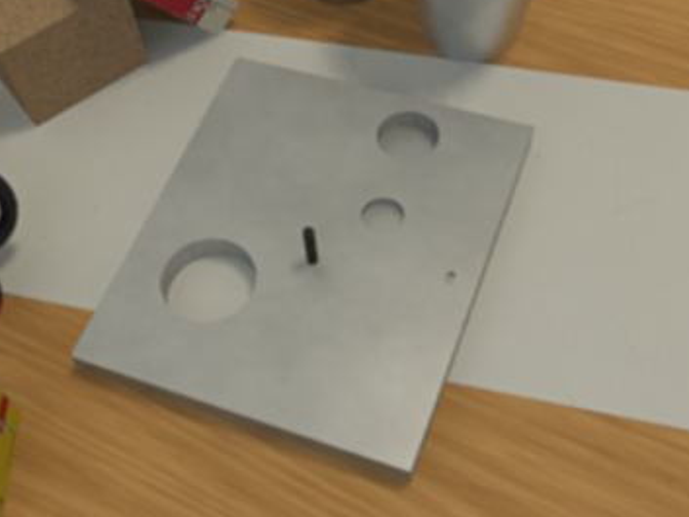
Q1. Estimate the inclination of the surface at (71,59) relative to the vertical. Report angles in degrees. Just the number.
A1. 0

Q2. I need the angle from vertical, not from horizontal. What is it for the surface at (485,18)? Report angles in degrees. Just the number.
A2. 8

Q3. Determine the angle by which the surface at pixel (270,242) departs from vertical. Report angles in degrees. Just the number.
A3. 90

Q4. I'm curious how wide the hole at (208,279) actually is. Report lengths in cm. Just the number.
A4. 4.9

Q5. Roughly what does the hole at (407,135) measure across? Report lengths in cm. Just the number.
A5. 3.4

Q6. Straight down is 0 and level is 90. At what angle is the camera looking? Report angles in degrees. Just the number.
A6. 33

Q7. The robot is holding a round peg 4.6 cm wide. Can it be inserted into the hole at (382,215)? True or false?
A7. false

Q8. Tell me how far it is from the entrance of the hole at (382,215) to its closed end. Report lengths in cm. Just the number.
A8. 0.6

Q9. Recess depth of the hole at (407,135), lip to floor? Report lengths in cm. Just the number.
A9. 1.1

